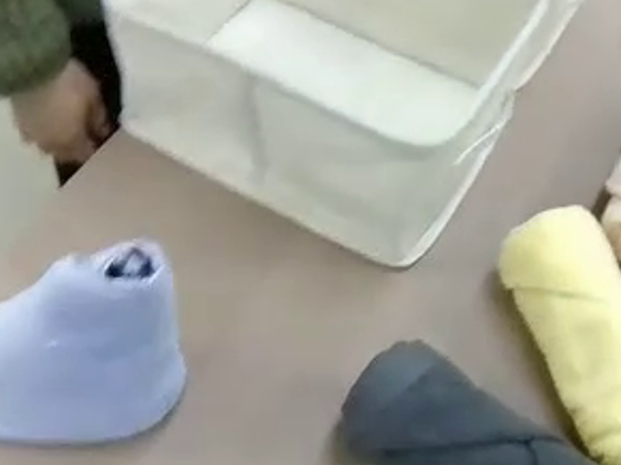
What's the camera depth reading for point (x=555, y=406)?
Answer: 532 millimetres
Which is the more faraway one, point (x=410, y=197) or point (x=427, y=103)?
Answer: point (x=427, y=103)
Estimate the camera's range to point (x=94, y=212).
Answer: 599 millimetres
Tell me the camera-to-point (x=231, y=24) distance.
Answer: 714 millimetres
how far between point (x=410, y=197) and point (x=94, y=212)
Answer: 253 millimetres
